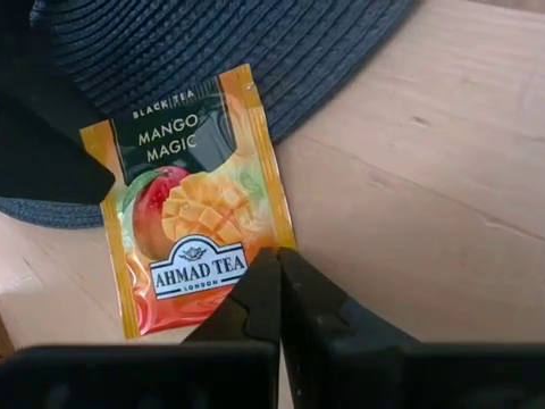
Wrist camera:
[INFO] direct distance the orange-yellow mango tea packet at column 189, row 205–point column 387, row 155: 0.061 metres
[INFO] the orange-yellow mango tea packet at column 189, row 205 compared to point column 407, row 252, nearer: point column 407, row 252
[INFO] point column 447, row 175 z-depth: 0.092 metres
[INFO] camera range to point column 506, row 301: 0.085 metres
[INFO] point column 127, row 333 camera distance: 0.122 metres
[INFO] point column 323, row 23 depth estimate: 0.107 metres
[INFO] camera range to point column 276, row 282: 0.080 metres
